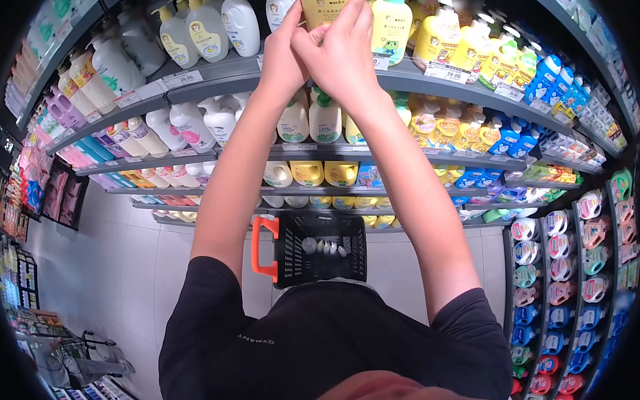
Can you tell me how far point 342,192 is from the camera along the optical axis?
37.46 inches

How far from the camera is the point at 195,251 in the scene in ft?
0.948

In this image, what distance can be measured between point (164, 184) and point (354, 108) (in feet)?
3.628

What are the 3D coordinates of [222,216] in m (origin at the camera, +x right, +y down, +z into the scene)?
(-0.132, 0.024, 0.278)

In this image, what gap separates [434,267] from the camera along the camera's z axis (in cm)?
26.2

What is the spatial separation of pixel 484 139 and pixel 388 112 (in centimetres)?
55.9

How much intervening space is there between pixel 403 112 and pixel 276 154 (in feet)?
1.249

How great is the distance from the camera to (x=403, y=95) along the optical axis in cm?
46.2

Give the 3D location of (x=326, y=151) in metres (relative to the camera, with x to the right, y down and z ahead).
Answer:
(0.018, -0.142, 0.636)

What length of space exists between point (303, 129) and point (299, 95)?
11.0 centimetres

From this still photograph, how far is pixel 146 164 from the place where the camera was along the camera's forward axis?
71.8 centimetres

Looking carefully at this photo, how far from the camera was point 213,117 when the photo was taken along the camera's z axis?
1.666 feet

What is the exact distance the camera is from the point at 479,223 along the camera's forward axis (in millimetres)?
1591

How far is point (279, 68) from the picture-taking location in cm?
23.6

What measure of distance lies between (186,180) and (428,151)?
1.048 m

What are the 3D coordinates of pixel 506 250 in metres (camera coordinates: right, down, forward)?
(1.888, 0.533, 1.567)

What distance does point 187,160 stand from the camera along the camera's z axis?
0.694m
